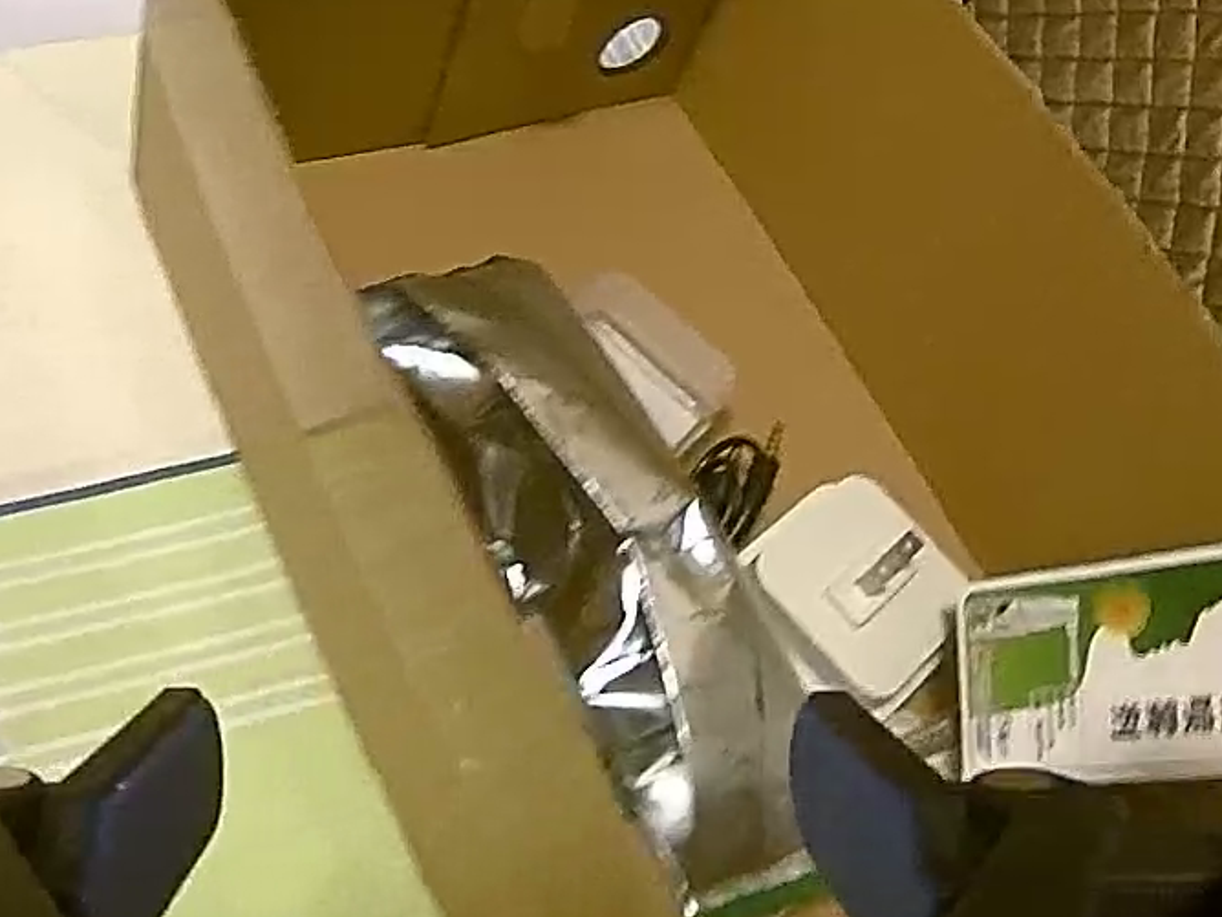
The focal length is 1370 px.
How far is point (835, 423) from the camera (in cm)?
44.7
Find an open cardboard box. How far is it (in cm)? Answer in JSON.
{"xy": [247, 240], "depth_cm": 31.4}
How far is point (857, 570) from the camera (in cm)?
37.4
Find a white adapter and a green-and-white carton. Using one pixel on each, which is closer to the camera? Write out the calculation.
White adapter: at (858, 588), depth ≈ 37.1 cm
Green-and-white carton: at (1146, 663), depth ≈ 30.4 cm
Depths: 30.4 < 37.1
Answer: green-and-white carton
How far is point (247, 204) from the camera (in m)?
0.306
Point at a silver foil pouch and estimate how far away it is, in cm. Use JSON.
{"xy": [578, 460], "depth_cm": 30.4}
